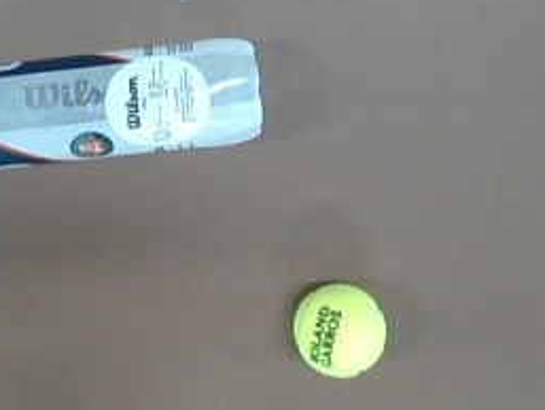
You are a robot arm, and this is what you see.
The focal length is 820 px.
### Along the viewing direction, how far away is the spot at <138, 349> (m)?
It's 0.664 m away.

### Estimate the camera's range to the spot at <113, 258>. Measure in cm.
It's roughly 64.0 cm from the lens.

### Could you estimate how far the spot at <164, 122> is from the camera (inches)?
Depth: 21.6 in.

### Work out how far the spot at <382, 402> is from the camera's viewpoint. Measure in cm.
Somewhere near 69.5 cm.

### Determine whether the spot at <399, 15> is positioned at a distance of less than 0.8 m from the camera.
yes

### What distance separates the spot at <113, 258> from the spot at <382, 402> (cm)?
roughly 25.0 cm

